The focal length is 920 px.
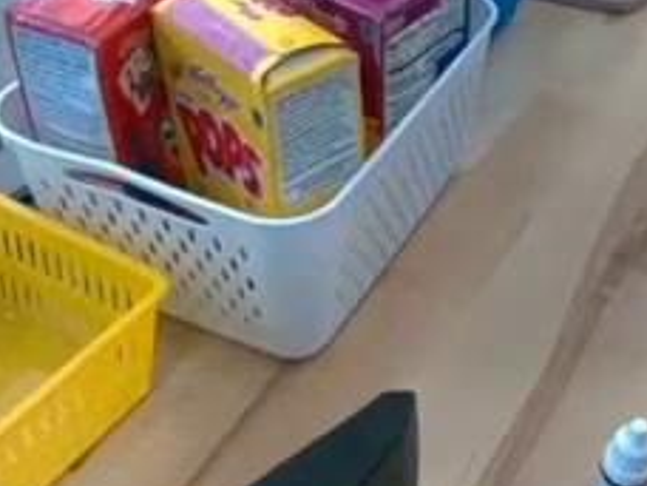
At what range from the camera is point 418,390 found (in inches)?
14.78

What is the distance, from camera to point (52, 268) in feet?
1.26

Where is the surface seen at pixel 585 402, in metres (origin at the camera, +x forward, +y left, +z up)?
(0.366, -0.108, -0.066)

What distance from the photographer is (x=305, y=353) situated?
0.39m

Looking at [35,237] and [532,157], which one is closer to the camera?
[35,237]

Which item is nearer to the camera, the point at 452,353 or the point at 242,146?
the point at 242,146

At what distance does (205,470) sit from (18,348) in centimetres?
10.0

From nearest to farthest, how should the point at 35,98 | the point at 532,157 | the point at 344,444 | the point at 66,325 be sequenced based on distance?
the point at 344,444 → the point at 35,98 → the point at 66,325 → the point at 532,157

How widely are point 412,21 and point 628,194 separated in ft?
0.55

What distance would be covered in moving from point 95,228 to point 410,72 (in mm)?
138

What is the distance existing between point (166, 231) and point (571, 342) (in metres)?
0.17

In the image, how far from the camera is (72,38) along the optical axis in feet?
1.12

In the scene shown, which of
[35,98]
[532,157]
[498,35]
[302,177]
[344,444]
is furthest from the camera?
[498,35]

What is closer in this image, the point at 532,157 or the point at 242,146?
the point at 242,146

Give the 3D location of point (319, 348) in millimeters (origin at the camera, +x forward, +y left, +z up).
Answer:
(389, 0, -44)

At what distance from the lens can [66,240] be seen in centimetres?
36.8

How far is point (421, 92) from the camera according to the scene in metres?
0.38

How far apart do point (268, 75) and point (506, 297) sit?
0.536ft

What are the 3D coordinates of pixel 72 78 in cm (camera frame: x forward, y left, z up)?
(34.8, 8.6, 5.8)

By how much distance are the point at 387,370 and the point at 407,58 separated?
0.418 feet

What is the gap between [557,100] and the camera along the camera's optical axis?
0.52 m

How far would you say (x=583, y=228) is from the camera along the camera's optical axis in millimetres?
443

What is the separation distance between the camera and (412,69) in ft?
1.23
